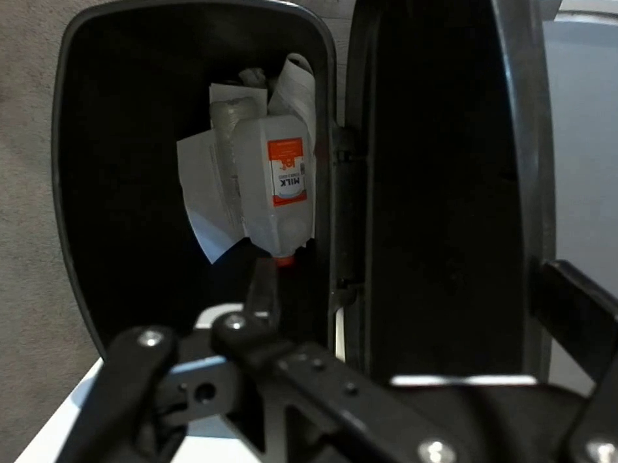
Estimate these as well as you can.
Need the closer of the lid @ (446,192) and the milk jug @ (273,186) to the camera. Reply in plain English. The lid is the nearer one.
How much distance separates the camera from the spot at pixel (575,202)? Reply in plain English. Looks like 41.6 cm.
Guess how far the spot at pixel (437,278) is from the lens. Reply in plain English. Close to 32.6 cm.
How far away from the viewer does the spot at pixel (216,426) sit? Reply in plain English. Somewhere near 55.4 cm.
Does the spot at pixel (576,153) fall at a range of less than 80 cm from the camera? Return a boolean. True
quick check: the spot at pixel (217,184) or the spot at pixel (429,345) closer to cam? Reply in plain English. The spot at pixel (429,345) is closer.
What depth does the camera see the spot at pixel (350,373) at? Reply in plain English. Maybe 9.0 cm.
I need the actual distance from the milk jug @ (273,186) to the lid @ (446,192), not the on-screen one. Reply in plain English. About 46.4 cm apart.
